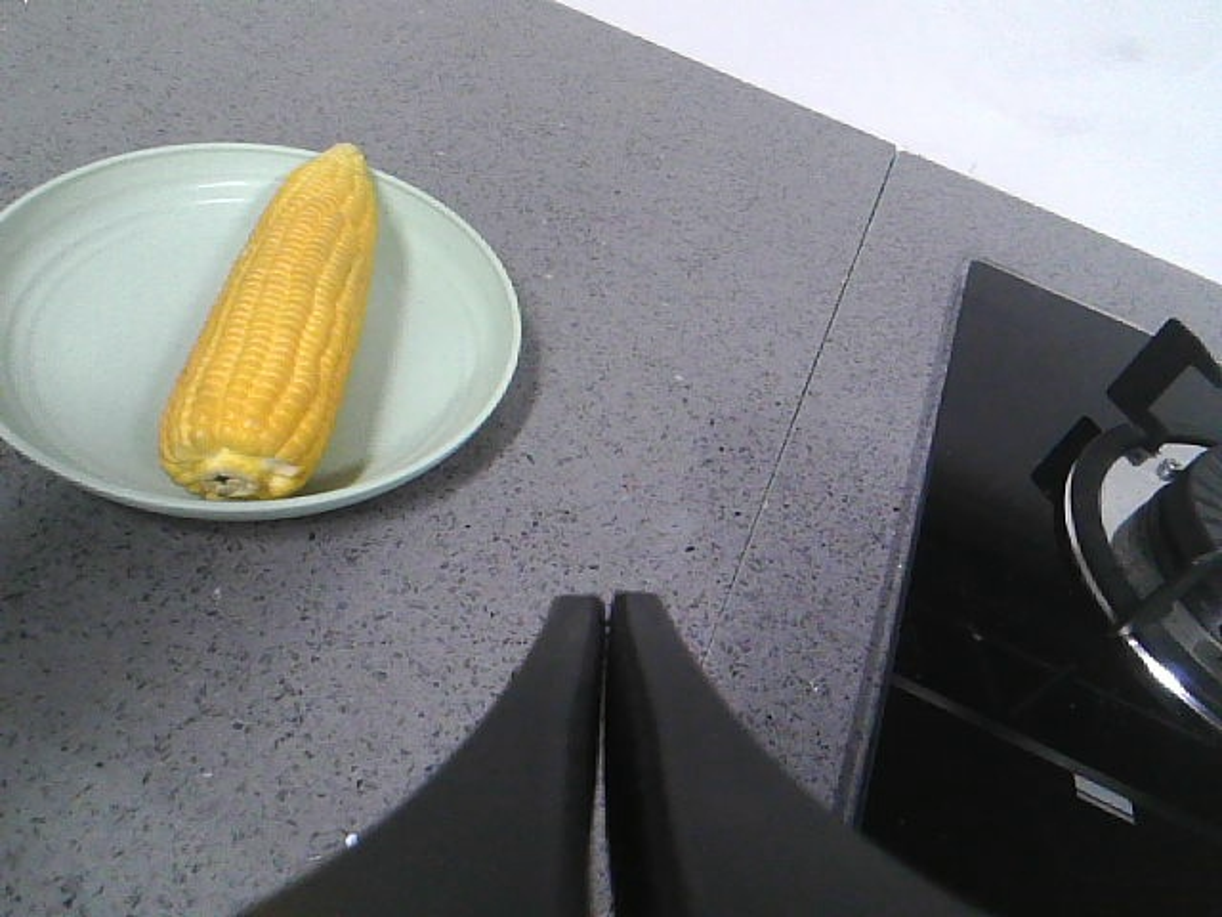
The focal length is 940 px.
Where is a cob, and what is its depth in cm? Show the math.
Location: (249, 421)
Endpoints: (219, 294), (351, 354)
Size in pixels = √((351 - 219)² + (354 - 294)²) = 145 px
Physical size ≈ 4.8 cm
Distance = focal length · physical size / size in pixels = 940 · 4.8 / 145 = 31.1 cm
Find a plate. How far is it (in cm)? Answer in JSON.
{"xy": [121, 249], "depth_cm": 37.6}
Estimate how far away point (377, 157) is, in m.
0.477
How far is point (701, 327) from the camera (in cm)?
44.8
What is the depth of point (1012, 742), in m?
0.330
